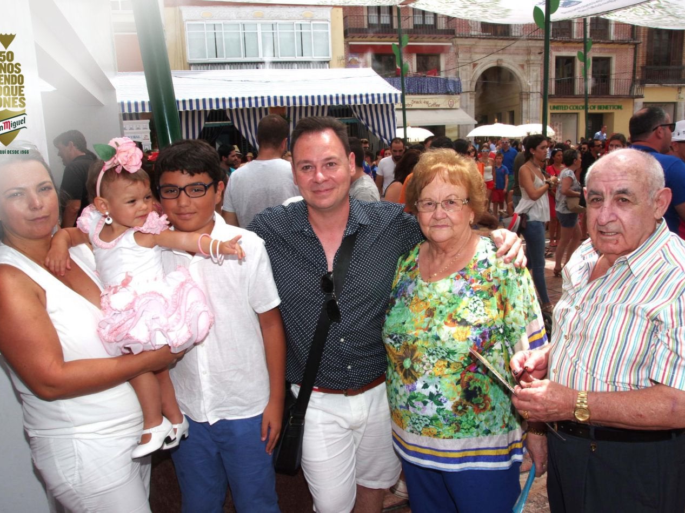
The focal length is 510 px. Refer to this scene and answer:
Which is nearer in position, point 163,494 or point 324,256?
point 324,256

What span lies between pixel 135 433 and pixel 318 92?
11095 millimetres

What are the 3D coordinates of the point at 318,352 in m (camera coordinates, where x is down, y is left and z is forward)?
(0.41, 0.10, 2.18)

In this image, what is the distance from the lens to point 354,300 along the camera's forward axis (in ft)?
7.27

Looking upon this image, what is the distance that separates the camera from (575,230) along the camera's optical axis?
745 cm

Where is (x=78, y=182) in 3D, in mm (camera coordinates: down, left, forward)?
(-628, 2250, 4400)

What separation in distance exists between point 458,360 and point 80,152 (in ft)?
13.2

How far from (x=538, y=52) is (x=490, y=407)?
1301 inches

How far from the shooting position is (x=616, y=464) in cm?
175

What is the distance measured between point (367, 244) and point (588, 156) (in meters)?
10.2

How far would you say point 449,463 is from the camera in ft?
6.78

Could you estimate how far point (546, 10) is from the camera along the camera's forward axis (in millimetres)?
6259

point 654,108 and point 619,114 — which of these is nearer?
point 654,108

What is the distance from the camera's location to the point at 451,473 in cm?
208

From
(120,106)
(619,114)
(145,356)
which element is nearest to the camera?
(145,356)

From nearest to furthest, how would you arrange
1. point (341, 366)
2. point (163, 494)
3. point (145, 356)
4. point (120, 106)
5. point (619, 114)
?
point (145, 356)
point (341, 366)
point (163, 494)
point (120, 106)
point (619, 114)

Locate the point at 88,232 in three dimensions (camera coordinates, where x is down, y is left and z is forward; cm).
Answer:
(-10, 104, 211)

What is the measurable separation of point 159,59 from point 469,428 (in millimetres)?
2894

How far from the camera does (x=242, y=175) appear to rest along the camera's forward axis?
478cm

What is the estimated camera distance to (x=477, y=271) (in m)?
2.07

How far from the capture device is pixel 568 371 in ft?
6.00

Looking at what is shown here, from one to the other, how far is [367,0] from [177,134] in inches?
146

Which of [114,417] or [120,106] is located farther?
[120,106]
